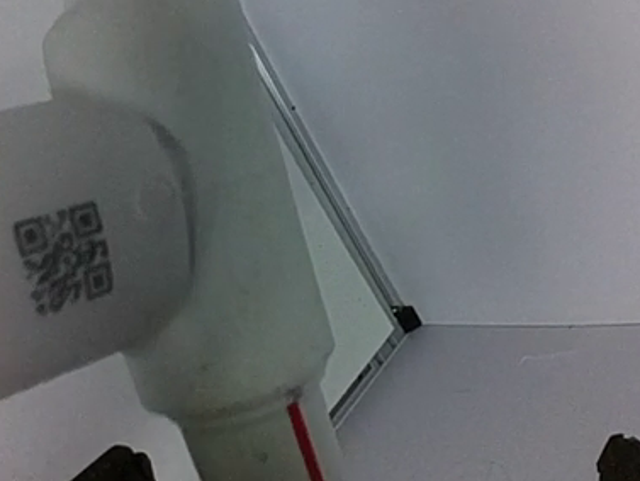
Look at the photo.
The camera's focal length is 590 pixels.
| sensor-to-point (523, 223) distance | 54 cm |
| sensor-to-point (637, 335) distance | 50 cm |
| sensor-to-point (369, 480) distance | 54 cm |
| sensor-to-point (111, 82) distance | 8 cm |
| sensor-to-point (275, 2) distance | 56 cm |
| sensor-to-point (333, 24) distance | 53 cm |
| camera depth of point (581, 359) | 52 cm |
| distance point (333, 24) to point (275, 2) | 7 cm |
